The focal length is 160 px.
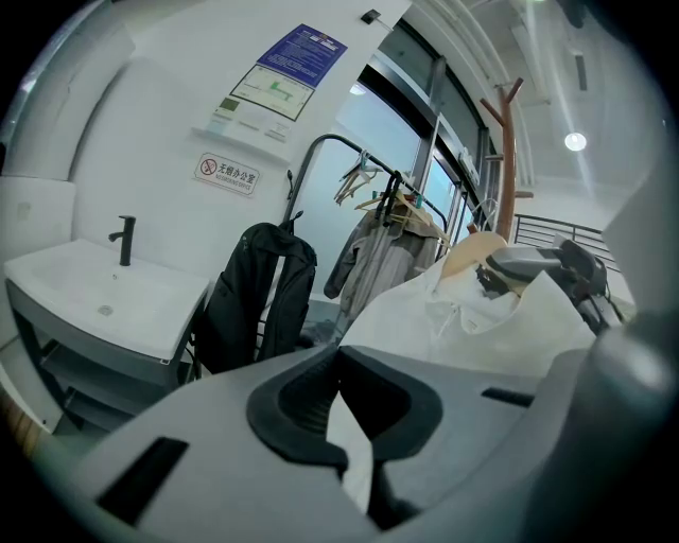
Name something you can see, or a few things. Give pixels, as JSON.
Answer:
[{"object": "shirt", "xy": [500, 328]}]

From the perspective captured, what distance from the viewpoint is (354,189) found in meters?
0.636

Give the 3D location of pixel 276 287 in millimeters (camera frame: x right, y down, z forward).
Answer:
(-205, 63, 503)

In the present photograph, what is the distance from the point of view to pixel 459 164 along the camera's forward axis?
1.469 metres

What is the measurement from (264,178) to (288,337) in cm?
58.6

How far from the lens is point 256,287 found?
1.537ft

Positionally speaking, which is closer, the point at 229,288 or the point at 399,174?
the point at 229,288

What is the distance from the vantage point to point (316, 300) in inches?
46.98

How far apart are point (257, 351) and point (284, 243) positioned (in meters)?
0.372

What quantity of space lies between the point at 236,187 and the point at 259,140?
19.8 centimetres

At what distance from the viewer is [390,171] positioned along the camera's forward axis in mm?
722

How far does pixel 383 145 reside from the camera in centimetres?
110.4

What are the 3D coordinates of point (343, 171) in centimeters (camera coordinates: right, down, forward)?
(2.9, -64.9, 96.4)

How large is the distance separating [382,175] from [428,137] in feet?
2.731

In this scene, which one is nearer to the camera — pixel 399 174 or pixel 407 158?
pixel 399 174

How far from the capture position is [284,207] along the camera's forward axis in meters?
0.582

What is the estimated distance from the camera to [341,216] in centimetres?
104.6
